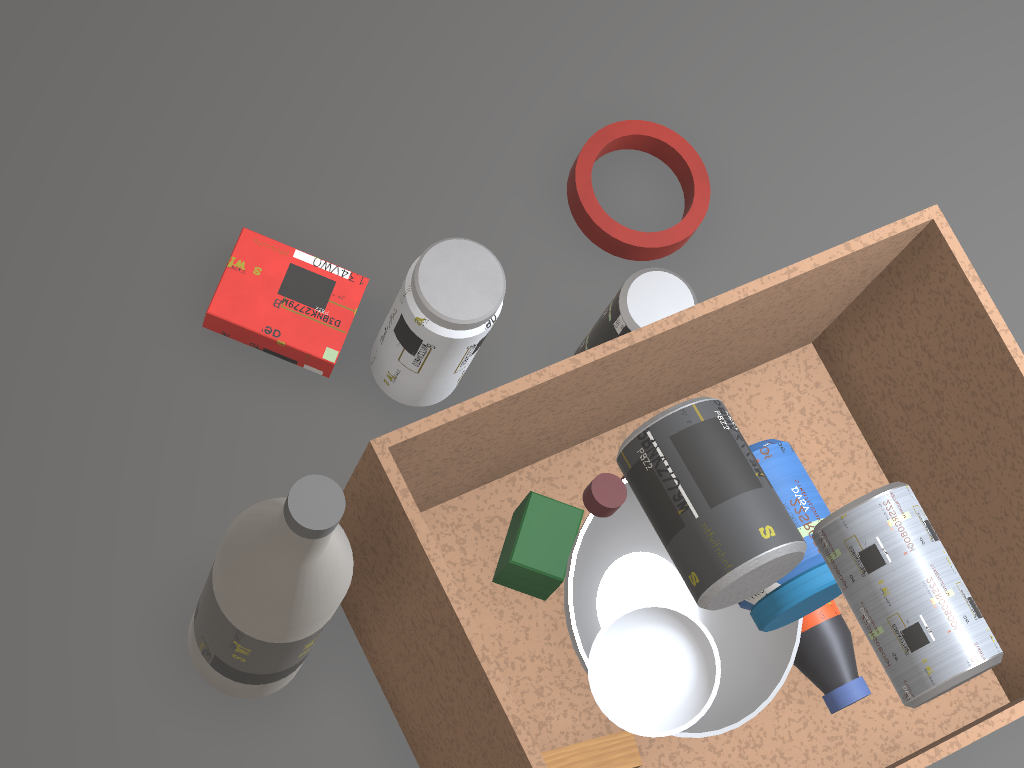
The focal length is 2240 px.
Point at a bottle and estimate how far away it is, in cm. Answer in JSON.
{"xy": [272, 590], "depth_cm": 122.4}
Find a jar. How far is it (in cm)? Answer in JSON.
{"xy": [438, 321], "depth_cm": 137.5}
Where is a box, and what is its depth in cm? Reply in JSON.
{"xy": [285, 302], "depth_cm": 148.5}
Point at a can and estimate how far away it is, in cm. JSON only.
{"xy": [906, 594], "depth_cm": 130.6}
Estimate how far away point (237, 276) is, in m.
1.484
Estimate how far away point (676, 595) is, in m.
1.486
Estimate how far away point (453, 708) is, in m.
1.309
